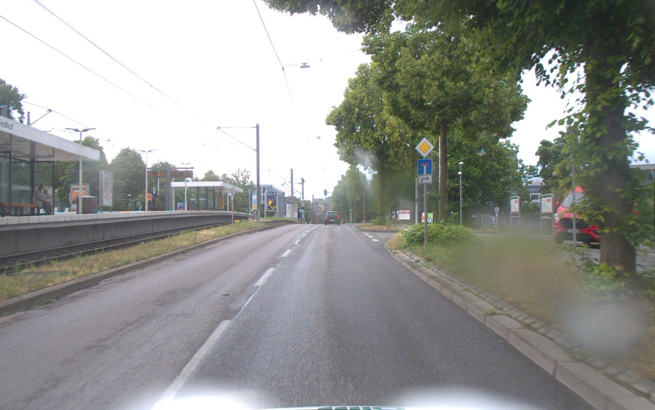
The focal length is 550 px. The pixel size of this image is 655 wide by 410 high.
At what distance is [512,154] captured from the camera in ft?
221

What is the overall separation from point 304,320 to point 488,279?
12.2ft

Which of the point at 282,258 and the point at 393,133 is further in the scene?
the point at 393,133

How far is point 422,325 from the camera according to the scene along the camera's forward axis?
23.1 ft

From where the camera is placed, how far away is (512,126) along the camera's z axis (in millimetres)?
18420

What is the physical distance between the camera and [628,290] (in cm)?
654

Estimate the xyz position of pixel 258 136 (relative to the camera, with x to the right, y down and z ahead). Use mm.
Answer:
(-5734, -4734, 42253)

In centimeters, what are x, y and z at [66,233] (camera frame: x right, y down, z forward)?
(-1014, 117, 2100)

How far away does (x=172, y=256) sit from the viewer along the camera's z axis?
16.1 metres

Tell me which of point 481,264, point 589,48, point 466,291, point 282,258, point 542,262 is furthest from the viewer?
point 282,258

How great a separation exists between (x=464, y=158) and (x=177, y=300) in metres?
50.7

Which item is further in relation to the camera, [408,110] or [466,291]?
[408,110]

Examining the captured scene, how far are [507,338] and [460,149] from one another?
57491 mm

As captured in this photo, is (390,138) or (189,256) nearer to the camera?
(189,256)

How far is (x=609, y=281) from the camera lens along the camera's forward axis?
6577mm

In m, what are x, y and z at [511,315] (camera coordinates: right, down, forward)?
(2.27, 1.38, 7.02)

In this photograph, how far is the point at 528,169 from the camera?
2595 inches

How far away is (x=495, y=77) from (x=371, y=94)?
28403 millimetres

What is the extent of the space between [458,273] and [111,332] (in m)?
6.50

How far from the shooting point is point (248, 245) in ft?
70.9

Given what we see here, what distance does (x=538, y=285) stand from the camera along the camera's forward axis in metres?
7.69

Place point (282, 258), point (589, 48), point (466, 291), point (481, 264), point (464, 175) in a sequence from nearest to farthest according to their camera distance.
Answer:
1. point (589, 48)
2. point (466, 291)
3. point (481, 264)
4. point (282, 258)
5. point (464, 175)

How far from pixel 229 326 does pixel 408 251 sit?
10.2 m
